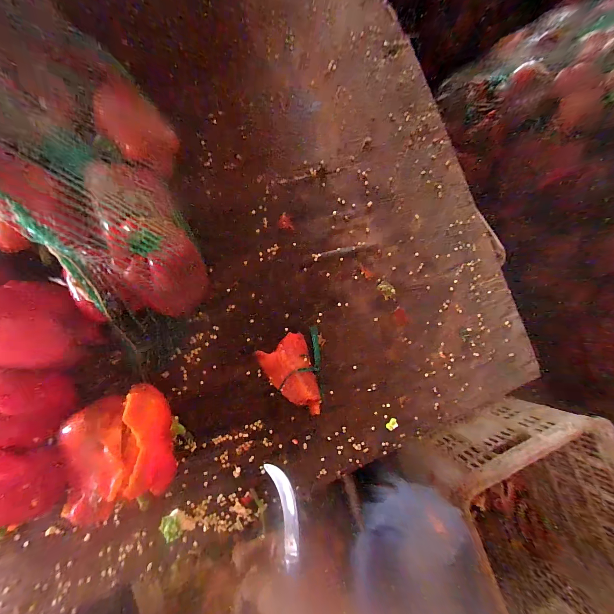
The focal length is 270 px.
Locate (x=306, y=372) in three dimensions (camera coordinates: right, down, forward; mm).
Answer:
(0, 91, 376)

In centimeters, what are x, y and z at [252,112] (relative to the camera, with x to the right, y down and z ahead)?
(-7.9, -28.7, 40.0)

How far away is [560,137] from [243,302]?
66.0cm

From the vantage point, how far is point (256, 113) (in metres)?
0.401

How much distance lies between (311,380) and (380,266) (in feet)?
0.643

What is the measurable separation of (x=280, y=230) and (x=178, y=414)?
28.3 centimetres

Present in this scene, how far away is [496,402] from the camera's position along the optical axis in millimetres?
725

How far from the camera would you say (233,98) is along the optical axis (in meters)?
0.391

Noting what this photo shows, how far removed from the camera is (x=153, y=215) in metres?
0.326

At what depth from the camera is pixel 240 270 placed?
1.239 feet

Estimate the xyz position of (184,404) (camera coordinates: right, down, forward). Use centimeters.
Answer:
(-16.0, 12.7, 35.6)

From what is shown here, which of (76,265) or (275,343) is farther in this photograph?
(275,343)

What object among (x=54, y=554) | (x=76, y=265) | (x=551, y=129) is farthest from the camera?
(x=551, y=129)

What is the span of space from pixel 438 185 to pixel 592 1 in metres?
0.569

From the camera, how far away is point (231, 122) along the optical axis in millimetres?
389

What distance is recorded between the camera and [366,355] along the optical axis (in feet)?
1.314

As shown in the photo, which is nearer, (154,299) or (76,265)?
(76,265)

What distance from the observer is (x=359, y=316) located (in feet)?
1.319

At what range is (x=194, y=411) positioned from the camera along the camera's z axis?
359 millimetres

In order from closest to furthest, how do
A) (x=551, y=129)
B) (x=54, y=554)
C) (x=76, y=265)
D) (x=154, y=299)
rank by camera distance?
(x=76, y=265), (x=154, y=299), (x=54, y=554), (x=551, y=129)

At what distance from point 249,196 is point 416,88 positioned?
0.327 metres

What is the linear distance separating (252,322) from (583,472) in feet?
2.801

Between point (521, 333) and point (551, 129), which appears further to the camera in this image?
point (551, 129)
